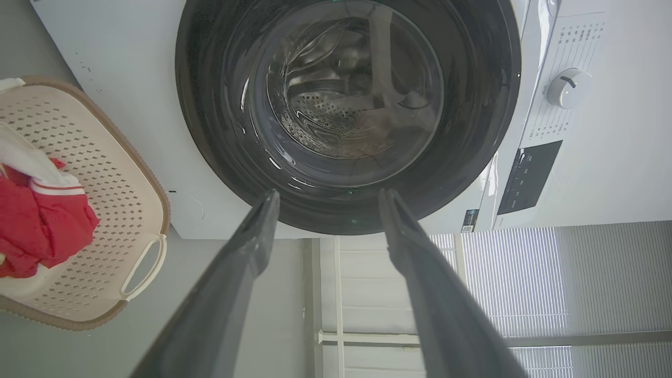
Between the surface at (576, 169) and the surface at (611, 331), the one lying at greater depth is the surface at (611, 331).
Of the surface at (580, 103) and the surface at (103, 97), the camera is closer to the surface at (580, 103).
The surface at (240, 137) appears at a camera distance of 17.2 inches.
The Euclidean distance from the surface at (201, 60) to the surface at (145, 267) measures 13.8 inches.
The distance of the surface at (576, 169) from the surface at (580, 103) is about 6.5 inches.
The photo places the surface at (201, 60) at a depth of 14.4 inches.
